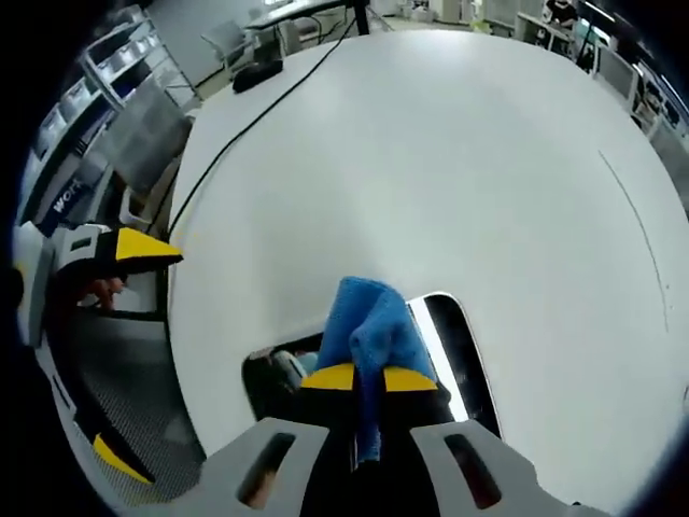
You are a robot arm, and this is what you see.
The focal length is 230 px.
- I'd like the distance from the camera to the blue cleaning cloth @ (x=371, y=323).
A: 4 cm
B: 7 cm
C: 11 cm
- C
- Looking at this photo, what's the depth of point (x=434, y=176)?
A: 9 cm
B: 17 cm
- B
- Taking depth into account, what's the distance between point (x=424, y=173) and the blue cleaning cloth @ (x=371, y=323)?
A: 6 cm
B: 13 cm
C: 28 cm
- B
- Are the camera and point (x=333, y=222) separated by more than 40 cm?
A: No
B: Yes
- A
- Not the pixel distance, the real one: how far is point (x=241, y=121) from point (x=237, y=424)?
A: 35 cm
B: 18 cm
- A
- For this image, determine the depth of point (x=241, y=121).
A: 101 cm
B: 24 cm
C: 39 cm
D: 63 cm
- B
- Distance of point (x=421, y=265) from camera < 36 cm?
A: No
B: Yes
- B
